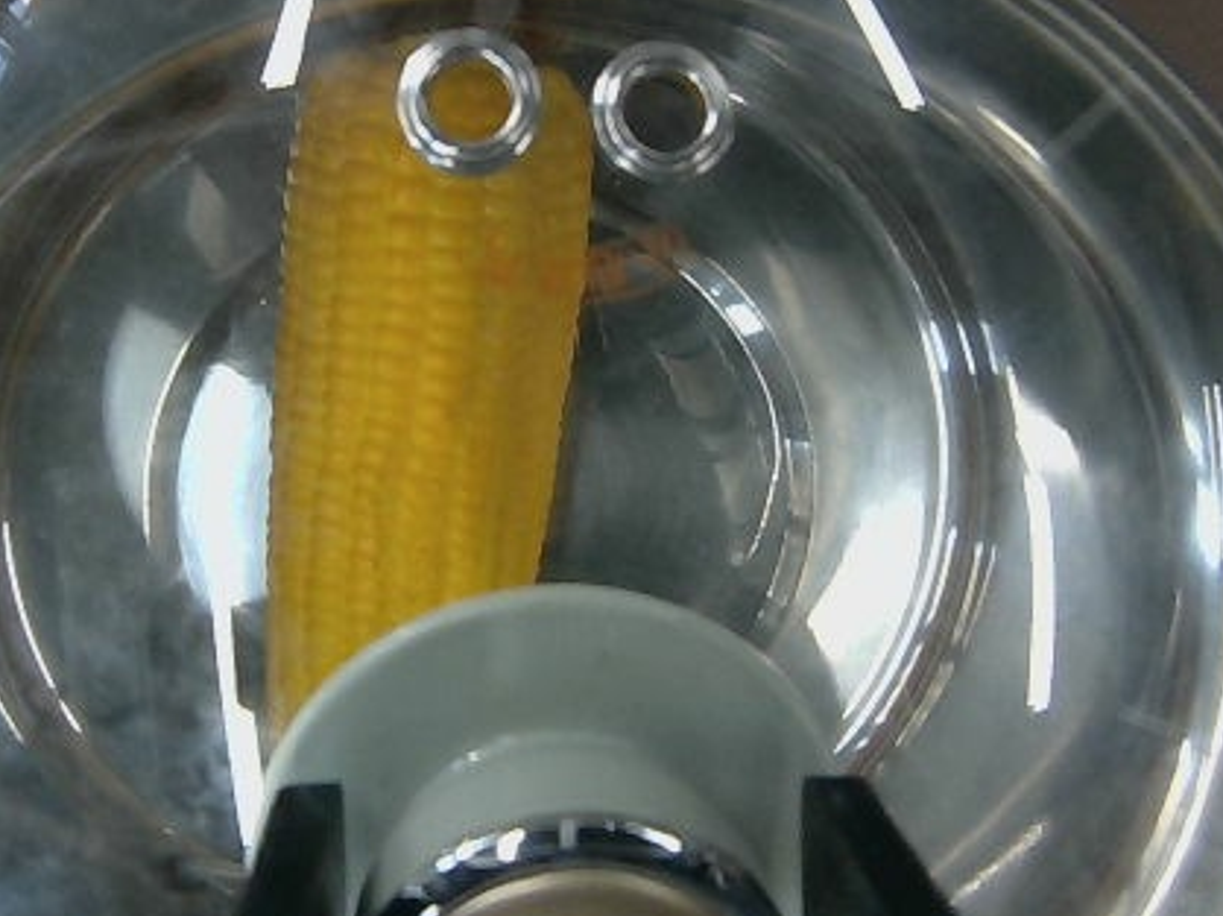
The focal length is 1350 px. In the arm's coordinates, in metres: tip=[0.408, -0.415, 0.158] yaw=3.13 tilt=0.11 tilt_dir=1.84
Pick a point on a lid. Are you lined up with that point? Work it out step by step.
Lid: at (712, 235)
Spot straight below the gripper: (571, 850)
Offset right in the image ≈ 0.038 m
Offset up in the image ≈ 0.059 m
Image right, in the arm's axes = (cos(yaw), sin(yaw)) = (cos(3.13), sin(3.13)) = (-1.000, 0.012)
Image up, in the arm's axes = (-sin(yaw), cos(yaw)) = (-0.012, -1.000)
Move = offset right · image right + offset up · image up = 0.038 · (-1.000, 0.012) + 0.059 · (-0.012, -1.000) = (-0.039, -0.059) m
Target = tip + move = (0.408, -0.415) + (-0.039, -0.059) = (0.369, -0.474) m
Length of the move = √((-0.039)² + (-0.059)²) = 0.071 m
Lined up (within 0.02 m)? 0.071 ≥ 0.02, so no
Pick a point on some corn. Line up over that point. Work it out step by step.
Corn: at (434, 279)
Spot straight below the gripper: (571, 850)
Offset right in the image ≈ -0.015 m
Offset up in the image ≈ 0.059 m
Image right, in the arm's axes = (cos(yaw), sin(yaw)) = (cos(3.13), sin(3.13)) = (-1.000, 0.012)
Image up, in the arm's axes = (-sin(yaw), cos(yaw)) = (-0.012, -1.000)
Move = offset right · image right + offset up · image up = -0.015 · (-1.000, 0.012) + 0.059 · (-0.012, -1.000) = (0.014, -0.059) m
Target = tip + move = (0.408, -0.415) + (0.014, -0.059) = (0.422, -0.474) m
Length of the move = √(0.014² + (-0.059)²) = 0.061 m
Lined up already (within 0.02 m)? 0.061 ≥ 0.02, so no
